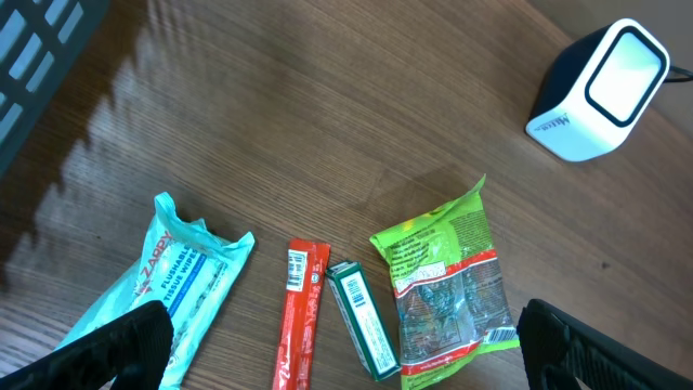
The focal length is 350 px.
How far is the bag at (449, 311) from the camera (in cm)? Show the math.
True size ~ 14.0 cm
Endpoints: (428, 214), (461, 367)
Apparent size = sqrt((461 - 428)**2 + (367 - 214)**2) = 157 px
Depth = focal length * true size / apparent size = 350 * 14.0 / 157 = 31.2 cm
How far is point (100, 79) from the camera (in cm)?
26.4
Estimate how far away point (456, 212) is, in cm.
32.2
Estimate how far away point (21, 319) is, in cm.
23.5
